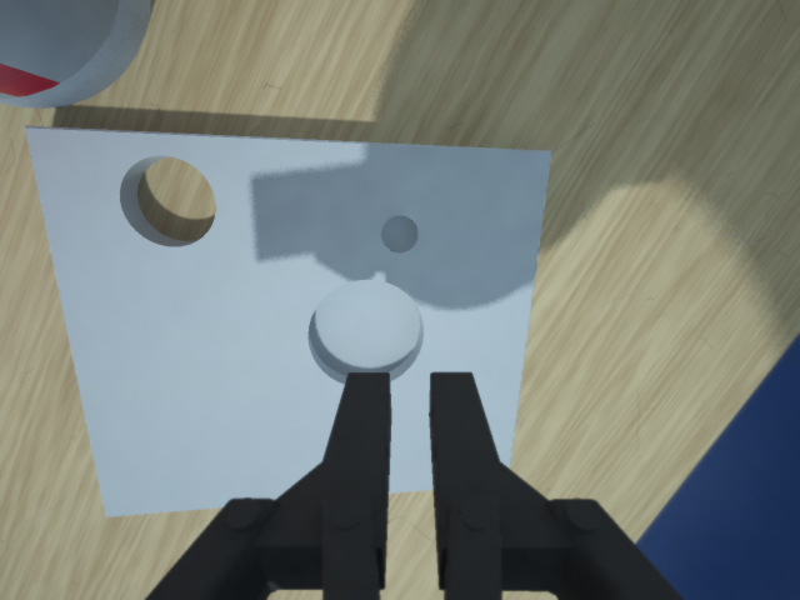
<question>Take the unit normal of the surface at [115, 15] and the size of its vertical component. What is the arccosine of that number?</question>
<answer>Approximately 89 deg</answer>
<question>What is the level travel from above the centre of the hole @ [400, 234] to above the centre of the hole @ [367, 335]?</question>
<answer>Approximately 0.032 m</answer>
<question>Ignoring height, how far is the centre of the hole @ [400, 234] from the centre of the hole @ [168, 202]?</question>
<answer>Approximately 0.061 m</answer>
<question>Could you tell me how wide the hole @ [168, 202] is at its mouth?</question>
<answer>Approximately 0.023 m</answer>
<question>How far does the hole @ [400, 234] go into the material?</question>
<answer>Approximately 0.004 m</answer>
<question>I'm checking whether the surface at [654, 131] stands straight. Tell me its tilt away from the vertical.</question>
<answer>Approximately 90 deg</answer>
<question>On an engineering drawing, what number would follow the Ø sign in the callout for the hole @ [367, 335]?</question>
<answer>Approximately 0.035 m</answer>
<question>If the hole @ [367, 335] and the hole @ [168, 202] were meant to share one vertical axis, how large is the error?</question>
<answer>Approximately 0.064 m</answer>
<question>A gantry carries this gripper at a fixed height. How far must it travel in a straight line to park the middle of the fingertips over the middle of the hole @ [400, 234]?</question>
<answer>Approximately 0.030 m</answer>
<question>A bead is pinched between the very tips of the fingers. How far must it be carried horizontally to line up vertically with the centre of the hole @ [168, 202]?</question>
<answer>Approximately 0.069 m</answer>
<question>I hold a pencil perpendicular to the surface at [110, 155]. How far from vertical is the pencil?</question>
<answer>Approximately 0 deg</answer>
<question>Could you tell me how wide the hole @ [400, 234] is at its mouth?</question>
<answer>Approximately 0.011 m</answer>
